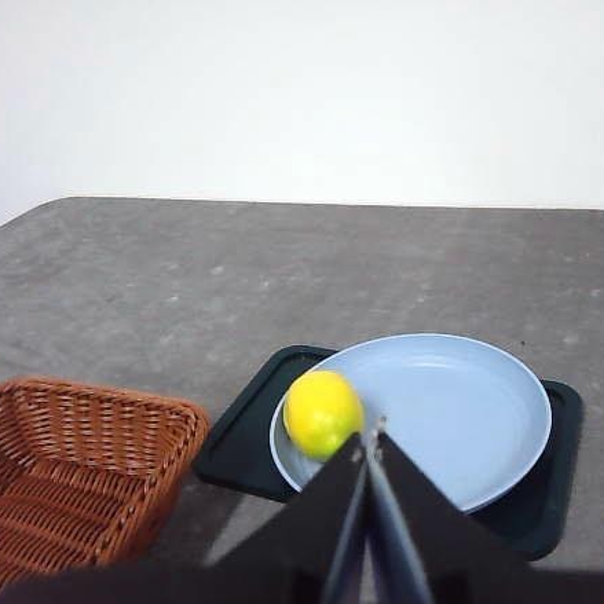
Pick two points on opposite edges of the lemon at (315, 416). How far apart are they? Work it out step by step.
True span ≈ 5.5 cm
Opposite edges: (290, 438), (350, 386)
Span in the image = √((350 − 290)² + (438 − 386)²) = 79 px
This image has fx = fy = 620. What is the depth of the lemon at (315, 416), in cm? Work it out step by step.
Depth = focal length × true span ÷ span in the image = 620 × 5.5 ÷ 79 = 43.2 cm
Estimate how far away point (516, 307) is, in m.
0.594
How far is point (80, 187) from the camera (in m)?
1.002
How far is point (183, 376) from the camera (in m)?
0.567
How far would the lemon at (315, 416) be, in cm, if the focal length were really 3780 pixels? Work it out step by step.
Depth = focal length × true span ÷ span in the image = 3780 × 5.5 ÷ 79 = 263.2 cm
